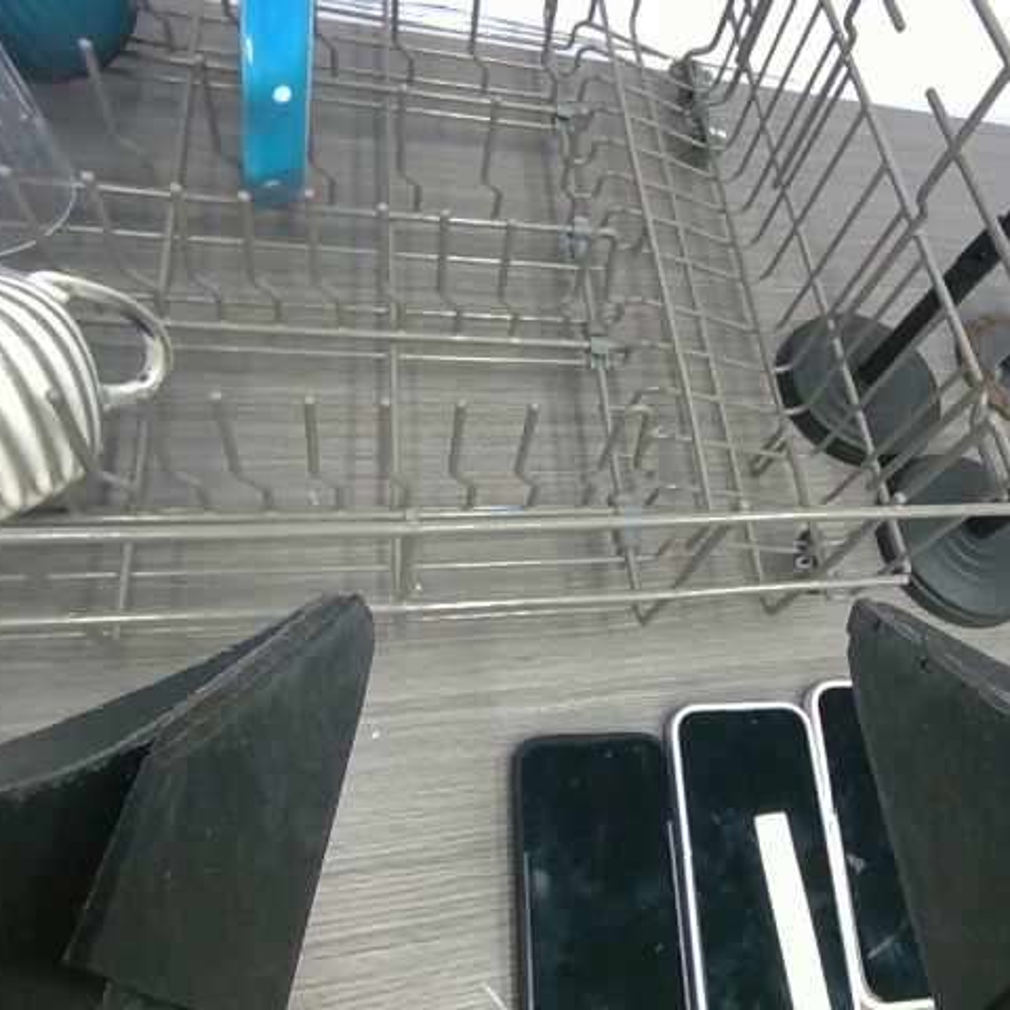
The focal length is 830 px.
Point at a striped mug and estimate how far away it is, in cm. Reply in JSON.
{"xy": [28, 394], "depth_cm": 27.1}
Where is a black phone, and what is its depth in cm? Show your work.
Position in the image: (598, 914)
Edges: (515, 875), (673, 870)
Span in the image = √((673 - 515)² + (875 - 870)²) = 158 px
Real span ≈ 7.0 cm
Distance from the camera = focal length · real span / span in the image = 830 · 7.0 / 158 = 36.8 cm
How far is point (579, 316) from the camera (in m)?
0.497
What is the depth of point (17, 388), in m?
0.268
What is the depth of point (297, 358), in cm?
43.3
